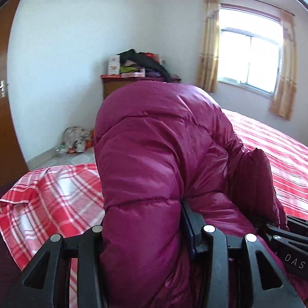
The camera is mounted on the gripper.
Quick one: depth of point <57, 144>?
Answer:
145.2 cm
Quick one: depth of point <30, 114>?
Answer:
104.6 cm
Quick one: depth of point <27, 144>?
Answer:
110.8 cm
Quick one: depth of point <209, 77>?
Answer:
190.1 cm
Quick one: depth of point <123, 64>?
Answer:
157.7 cm
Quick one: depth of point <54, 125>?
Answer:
134.6 cm
